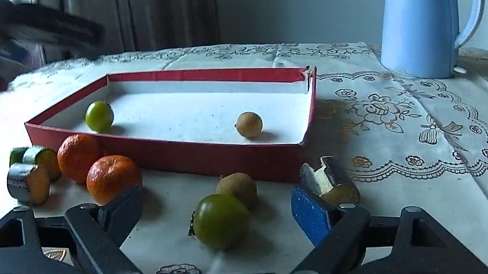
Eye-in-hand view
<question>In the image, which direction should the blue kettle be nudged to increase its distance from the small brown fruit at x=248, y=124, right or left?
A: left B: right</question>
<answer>B</answer>
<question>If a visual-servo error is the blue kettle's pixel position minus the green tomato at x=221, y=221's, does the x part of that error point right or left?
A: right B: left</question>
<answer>A</answer>
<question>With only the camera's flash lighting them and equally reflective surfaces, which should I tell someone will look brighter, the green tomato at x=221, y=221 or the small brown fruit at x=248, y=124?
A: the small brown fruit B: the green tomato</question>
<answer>B</answer>
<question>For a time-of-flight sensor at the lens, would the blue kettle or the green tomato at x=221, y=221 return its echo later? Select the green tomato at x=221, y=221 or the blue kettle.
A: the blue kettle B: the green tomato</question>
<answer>A</answer>
